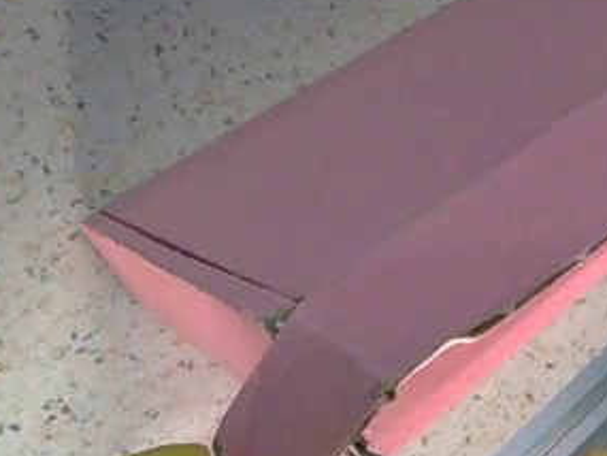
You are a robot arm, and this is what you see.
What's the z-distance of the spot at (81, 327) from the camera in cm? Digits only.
23.0
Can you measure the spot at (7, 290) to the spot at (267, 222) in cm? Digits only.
10.0
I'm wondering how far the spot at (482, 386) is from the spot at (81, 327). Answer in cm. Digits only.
13.7
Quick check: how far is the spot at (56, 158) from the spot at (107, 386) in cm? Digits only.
6.3
